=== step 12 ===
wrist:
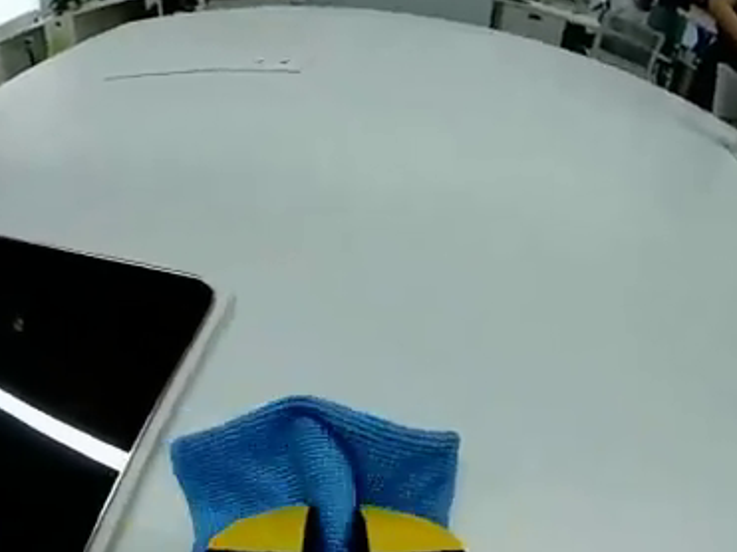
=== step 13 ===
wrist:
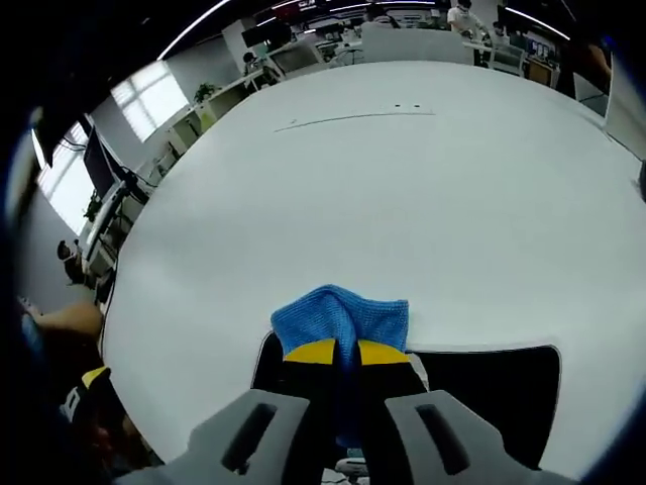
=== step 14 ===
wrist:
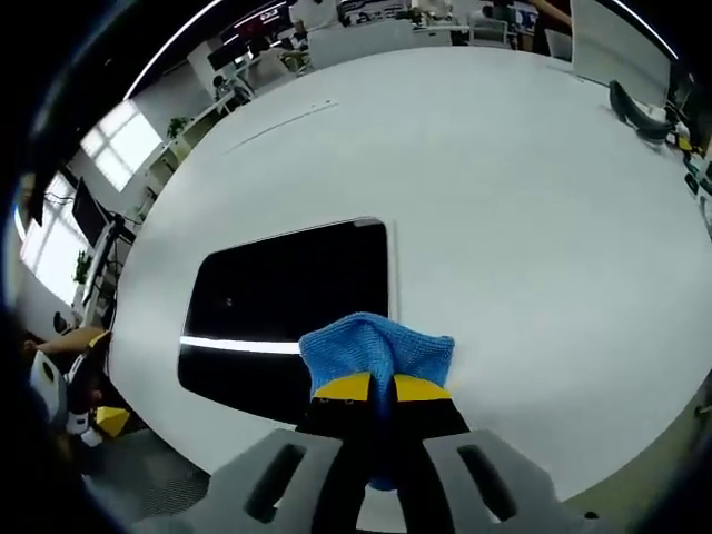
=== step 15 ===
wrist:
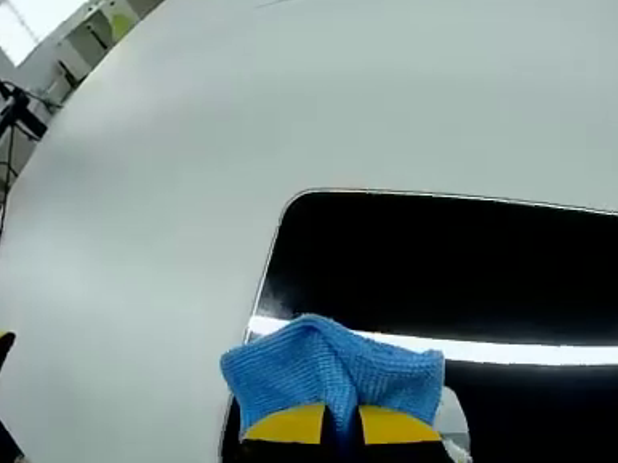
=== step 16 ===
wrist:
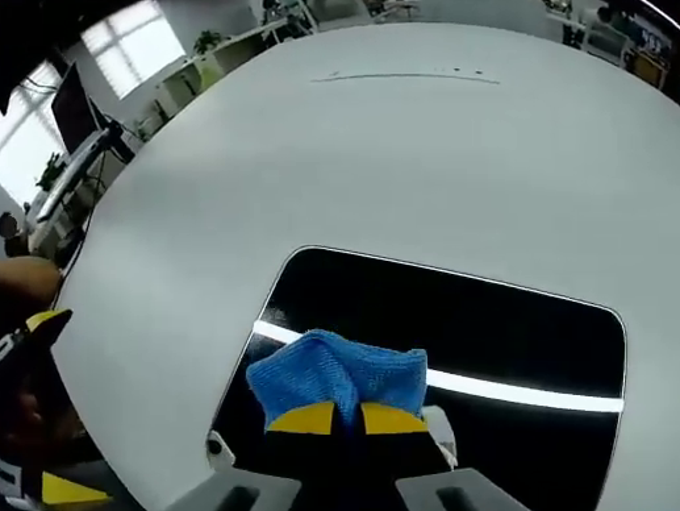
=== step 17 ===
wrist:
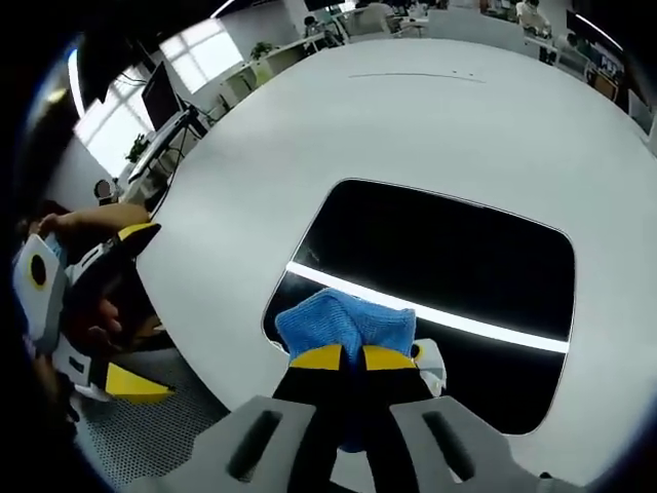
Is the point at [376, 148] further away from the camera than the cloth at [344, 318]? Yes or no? yes
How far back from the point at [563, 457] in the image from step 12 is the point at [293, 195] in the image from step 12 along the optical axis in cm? 10.3 centimetres.
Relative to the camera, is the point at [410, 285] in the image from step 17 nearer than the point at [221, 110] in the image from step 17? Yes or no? yes
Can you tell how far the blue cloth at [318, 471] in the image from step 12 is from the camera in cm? The depth is 10.2 centimetres.
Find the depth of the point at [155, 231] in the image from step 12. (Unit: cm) 21.3 centimetres, roughly.
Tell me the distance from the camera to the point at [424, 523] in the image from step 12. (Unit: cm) The depth is 9.2 centimetres.
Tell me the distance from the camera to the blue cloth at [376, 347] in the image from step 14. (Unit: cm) Somewhere near 11.1 centimetres.
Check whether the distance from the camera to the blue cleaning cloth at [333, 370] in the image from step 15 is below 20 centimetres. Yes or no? yes
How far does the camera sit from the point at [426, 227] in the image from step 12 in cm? Roughly 23.3 centimetres.
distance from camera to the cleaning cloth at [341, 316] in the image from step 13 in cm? The camera is 11.0 centimetres from the cleaning cloth at [341, 316] in the image from step 13.
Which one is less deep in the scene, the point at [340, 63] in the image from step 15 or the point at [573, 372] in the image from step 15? Pretty sure it's the point at [573, 372] in the image from step 15.
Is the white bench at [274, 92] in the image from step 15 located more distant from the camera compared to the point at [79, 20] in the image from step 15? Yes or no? no
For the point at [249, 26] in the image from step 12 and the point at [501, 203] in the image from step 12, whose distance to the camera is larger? The point at [249, 26] in the image from step 12 is the farther one.
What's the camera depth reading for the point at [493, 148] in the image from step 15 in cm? Looks like 17.2 centimetres.
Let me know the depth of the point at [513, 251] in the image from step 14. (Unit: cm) Roughly 14.9 centimetres from the viewpoint.
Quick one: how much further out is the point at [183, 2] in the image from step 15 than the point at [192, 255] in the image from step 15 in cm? It's 40.3 centimetres deeper.
